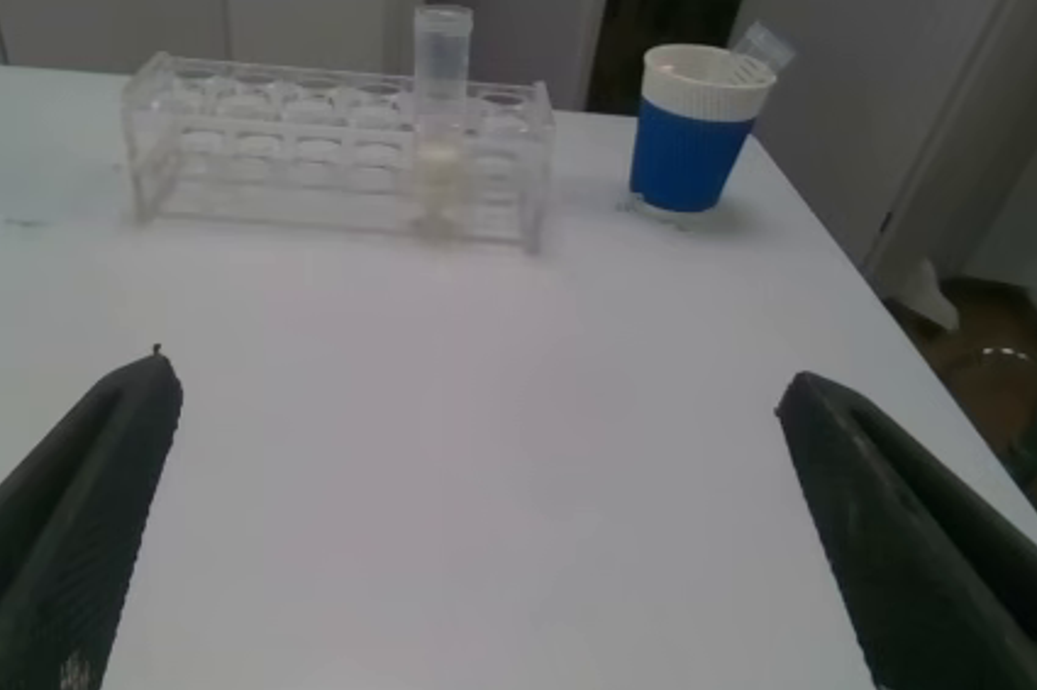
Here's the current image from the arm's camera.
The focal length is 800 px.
The real width of the blue-and-white paper cup is roughly 6 centimetres.
Along the camera's viewing axis, the blue-and-white paper cup is 45 centimetres out.
The longest measurement of the blue-and-white paper cup is around 10 centimetres.
